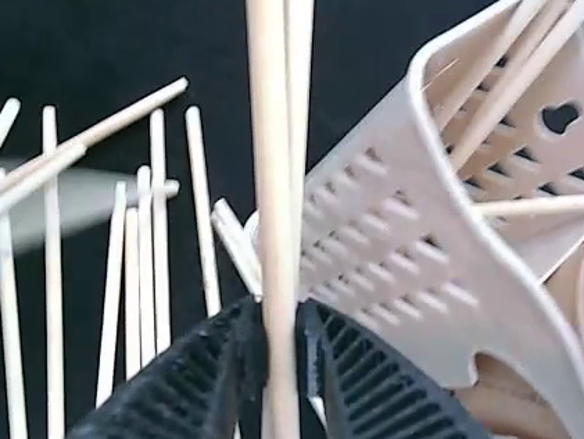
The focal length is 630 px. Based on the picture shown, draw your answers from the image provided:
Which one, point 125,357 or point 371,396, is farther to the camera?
point 125,357

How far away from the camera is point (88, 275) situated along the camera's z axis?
0.902 ft

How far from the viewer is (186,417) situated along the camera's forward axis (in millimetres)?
98

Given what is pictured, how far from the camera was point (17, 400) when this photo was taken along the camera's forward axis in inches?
10.05

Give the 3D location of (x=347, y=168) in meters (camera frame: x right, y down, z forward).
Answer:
(0.019, -0.018, 0.218)

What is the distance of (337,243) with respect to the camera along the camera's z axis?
0.245 metres

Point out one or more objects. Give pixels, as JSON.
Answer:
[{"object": "basket", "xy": [450, 207]}]

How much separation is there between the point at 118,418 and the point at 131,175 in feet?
0.678

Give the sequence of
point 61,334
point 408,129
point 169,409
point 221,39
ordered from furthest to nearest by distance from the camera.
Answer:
1. point 221,39
2. point 61,334
3. point 408,129
4. point 169,409

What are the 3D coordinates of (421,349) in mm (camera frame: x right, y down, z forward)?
(48, 48, 231)

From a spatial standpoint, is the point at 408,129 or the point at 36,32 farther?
the point at 36,32

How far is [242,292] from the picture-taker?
29.4 centimetres

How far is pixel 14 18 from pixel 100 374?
6.40 inches

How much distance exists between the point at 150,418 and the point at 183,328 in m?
0.188

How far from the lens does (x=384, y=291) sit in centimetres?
23.3

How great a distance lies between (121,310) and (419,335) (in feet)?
0.422

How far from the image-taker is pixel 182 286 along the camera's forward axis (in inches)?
11.28

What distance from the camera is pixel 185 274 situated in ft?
0.945
